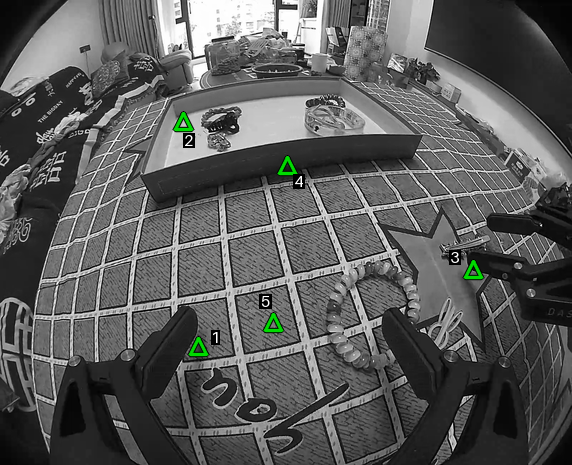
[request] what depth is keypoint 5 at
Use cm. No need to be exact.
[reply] 13 cm
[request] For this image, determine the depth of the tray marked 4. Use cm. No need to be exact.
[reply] 19 cm
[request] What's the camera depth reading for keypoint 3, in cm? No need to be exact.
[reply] 13 cm
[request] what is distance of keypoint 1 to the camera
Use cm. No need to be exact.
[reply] 12 cm
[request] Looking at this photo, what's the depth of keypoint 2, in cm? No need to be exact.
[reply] 26 cm
